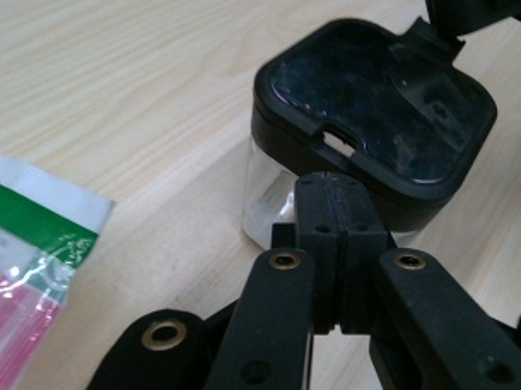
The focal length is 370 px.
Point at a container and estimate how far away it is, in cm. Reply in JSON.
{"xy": [366, 129], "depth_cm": 11.6}
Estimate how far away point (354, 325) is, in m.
0.087
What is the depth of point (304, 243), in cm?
8.3
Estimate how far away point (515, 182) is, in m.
0.249
